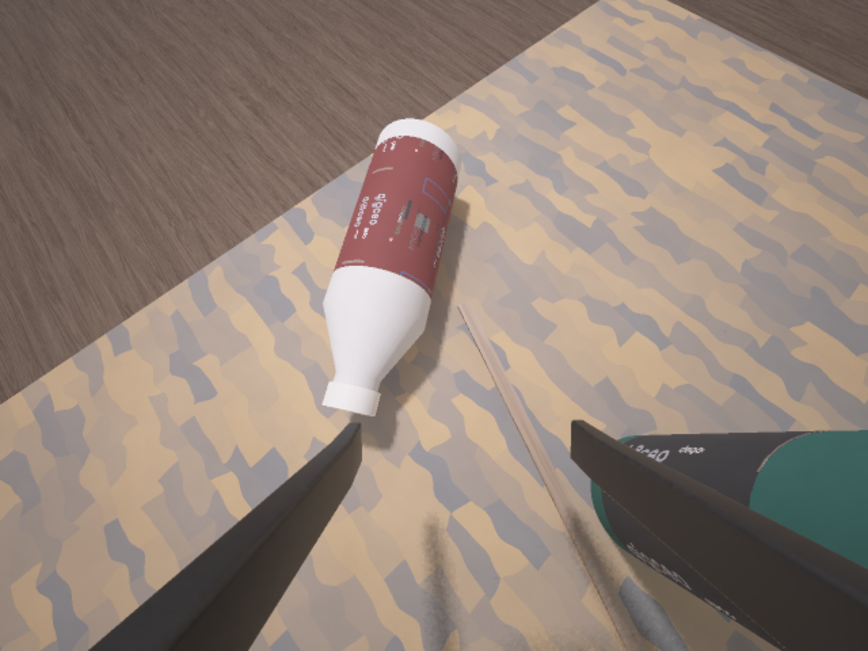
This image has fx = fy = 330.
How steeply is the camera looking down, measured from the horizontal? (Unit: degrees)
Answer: Roughly 70°
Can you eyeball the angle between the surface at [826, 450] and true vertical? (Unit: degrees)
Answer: Roughly 0°
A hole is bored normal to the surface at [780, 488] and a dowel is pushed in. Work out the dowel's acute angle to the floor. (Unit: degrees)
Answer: Roughly 0°
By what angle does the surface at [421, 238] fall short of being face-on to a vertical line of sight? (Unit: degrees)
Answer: Roughly 43°
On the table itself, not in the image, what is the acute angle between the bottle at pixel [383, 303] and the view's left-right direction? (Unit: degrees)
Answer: Roughly 78°
